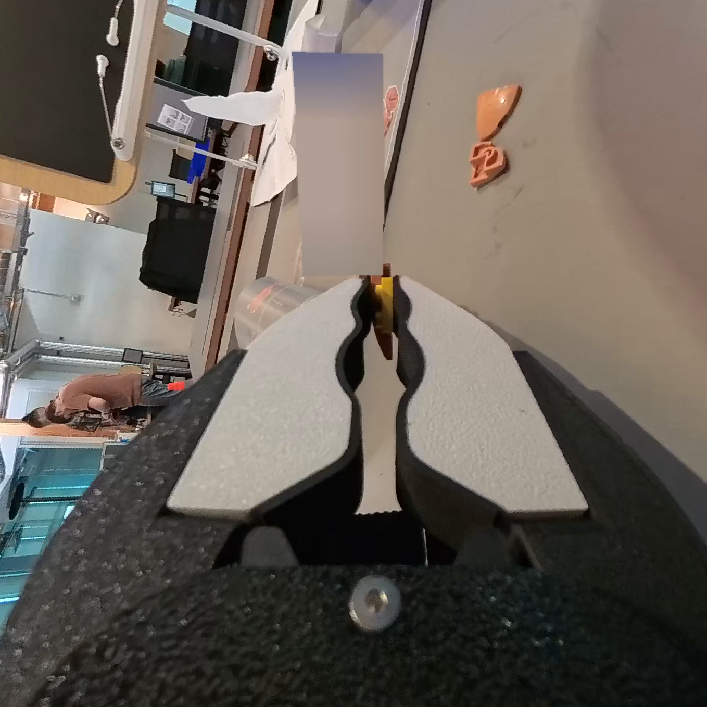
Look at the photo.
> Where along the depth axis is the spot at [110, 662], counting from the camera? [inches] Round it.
2 in.
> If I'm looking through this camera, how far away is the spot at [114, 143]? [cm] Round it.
47 cm.
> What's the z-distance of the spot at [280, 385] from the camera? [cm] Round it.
9 cm.
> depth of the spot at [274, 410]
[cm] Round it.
8 cm.
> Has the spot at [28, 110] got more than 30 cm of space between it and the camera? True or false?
True.
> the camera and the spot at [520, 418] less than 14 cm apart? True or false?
True.
